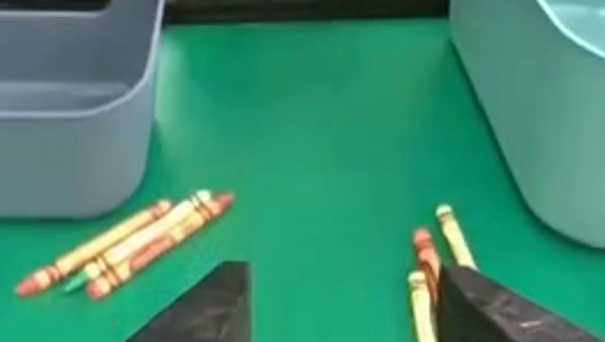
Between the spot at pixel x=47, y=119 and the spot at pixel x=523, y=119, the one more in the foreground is the spot at pixel x=47, y=119.
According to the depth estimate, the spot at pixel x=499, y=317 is 9 cm from the camera.
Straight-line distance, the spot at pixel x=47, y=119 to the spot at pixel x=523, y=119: 24 cm.
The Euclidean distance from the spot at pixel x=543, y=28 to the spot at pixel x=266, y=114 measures 18 cm.
